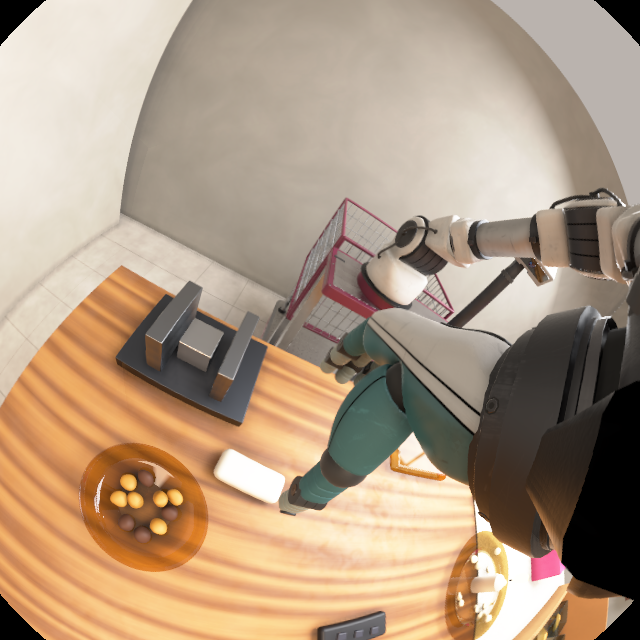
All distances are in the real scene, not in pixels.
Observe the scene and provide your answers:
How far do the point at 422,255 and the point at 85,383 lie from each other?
70.6cm

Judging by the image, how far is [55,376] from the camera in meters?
0.246

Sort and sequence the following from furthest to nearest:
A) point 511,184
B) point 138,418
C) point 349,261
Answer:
1. point 511,184
2. point 349,261
3. point 138,418

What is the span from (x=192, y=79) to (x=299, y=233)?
1242mm

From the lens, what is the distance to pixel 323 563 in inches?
11.30

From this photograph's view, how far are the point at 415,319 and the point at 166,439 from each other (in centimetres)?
39.6

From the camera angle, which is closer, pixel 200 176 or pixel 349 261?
pixel 349 261

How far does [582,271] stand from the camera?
7.70 inches

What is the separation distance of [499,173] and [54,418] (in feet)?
6.468

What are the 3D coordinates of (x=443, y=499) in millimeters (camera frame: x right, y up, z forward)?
(321, -466, 490)

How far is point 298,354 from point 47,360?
117.2 cm

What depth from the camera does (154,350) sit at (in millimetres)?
318

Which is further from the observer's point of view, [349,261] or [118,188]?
[118,188]

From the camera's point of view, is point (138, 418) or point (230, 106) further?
point (230, 106)

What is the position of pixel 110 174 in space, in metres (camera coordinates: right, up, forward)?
(-1.304, 0.906, 1.010)

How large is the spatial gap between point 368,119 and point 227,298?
53.07 inches

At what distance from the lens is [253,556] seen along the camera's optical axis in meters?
0.254

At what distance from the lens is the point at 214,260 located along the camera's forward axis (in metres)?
1.695

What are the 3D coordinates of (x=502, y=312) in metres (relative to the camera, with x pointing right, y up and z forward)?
(1.471, 0.060, 1.682)

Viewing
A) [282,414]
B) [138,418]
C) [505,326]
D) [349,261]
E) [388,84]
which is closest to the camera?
[138,418]

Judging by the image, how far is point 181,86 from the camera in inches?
34.91

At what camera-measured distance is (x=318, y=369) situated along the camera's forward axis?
22.91 inches

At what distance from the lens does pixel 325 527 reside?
0.339 meters
